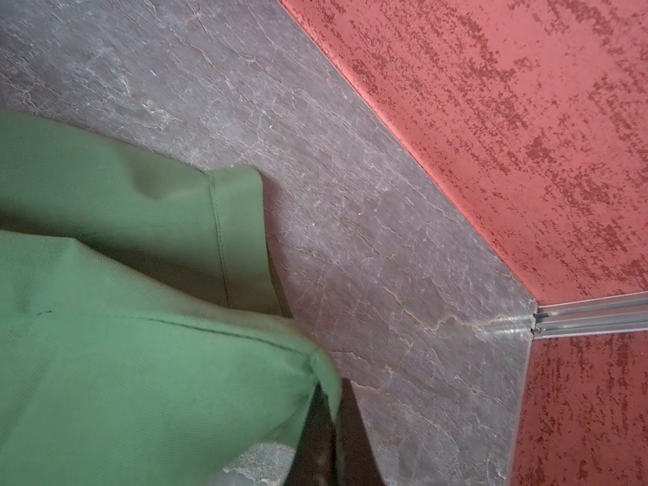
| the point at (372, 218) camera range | 33.1 cm |
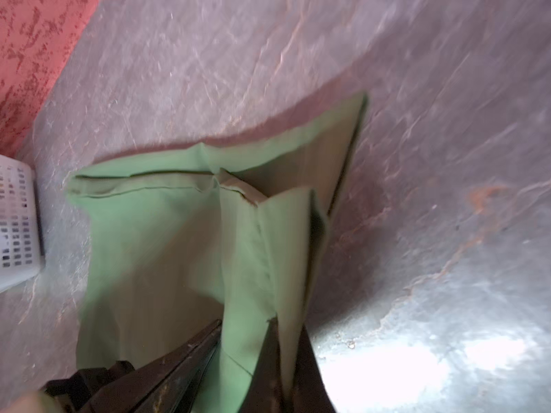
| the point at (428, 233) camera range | 14.6 cm |
